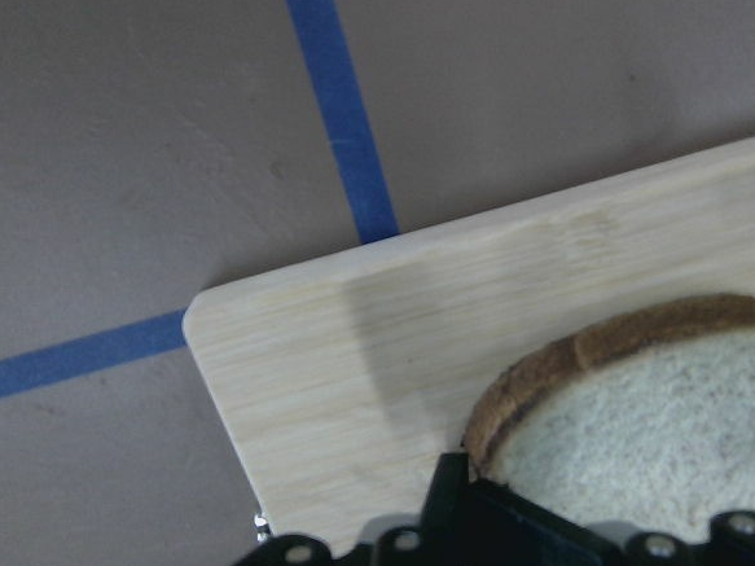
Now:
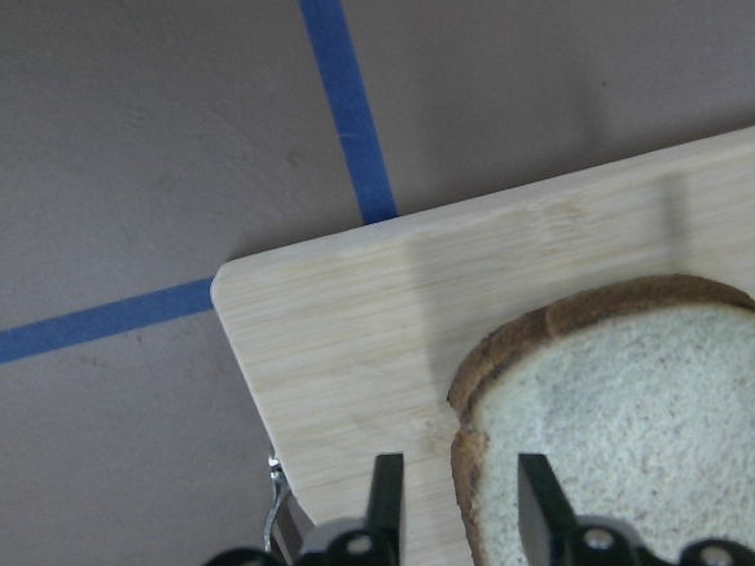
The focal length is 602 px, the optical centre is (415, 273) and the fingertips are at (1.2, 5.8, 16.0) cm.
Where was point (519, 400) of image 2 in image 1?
[547, 445]
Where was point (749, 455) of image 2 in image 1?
out of view
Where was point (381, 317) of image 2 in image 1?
[382, 351]
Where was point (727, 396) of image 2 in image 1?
out of view
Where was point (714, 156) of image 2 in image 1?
out of view
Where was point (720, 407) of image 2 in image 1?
out of view
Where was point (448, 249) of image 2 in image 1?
[460, 269]
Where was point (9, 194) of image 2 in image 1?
out of view
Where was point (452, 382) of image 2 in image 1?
[467, 425]
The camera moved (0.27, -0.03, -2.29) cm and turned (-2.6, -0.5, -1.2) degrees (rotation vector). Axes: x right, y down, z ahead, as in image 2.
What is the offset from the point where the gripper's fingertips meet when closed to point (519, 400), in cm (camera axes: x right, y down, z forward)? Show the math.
In image 1: (547, 445)
Lens distortion: small
With the camera's turn undone = (547, 445) rotated by (2.6, 0.5, 1.2) degrees = (548, 419)
Parallax in x = 548 - 519 = 29 px
Pixels from centre = 548 - 415 = 133 px
Depth = (focal length * move right - pixels from centre * move ahead) / parallax = (602 * 0.27 - 133 * (-2.29)) / 29 = (162.54 - (-304.57)) / 29 = 467.11 / 29 = 16.1 cm
Right of the camera = (x - centre x) * depth / focal length = (519 - 415) * 16.1 / 602 = 2.8 cm
Down from the camera = (y - centre y) * depth / focal length = (400 - 273) * 16.1 / 602 = 3.4 cm
From the fingertips = (right, down, depth) - fingertips = (2.8, 3.4, 16.1) - (1.2, 5.8, 16.0) = (1.6, -2.4, 0.1) cm
Would the fingertips close on that exact spot? no
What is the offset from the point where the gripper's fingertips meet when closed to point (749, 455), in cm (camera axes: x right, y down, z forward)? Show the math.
In image 1: out of view, so can't triangulate
Depth by eye: about 18.0 cm
Right of the camera = (x - centre x) * depth / focal length = (749 - 415) * 18.0 / 602 = 10.0 cm
Down from the camera = (y - centre y) * depth / focal length = (455 - 273) * 18.0 / 602 = 5.4 cm
From the fingertips = (right, down, depth) - fingertips = (10.0, 5.4, 18.0) - (1.2, 5.8, 16.0) = (8.8, -0.4, 2.0) cm
Would the fingertips close on that exact spot? no
